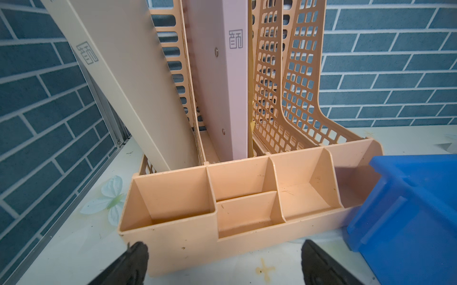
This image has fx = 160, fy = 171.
**Question:** What is the distance that the fingertips are from the peach desk organizer at x=247, y=221?
**Answer:** 13.0 cm from the fingertips.

